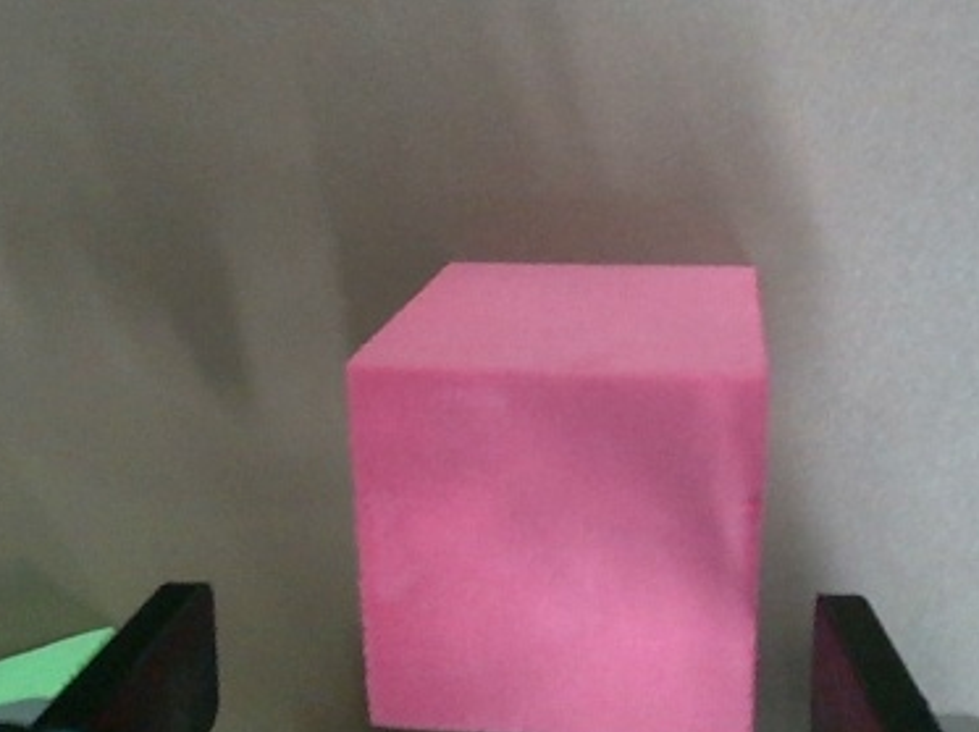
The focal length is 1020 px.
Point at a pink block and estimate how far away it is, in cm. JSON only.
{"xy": [557, 421], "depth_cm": 14.2}
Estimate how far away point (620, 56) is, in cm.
18.5
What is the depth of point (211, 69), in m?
0.19
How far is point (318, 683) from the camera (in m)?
0.23
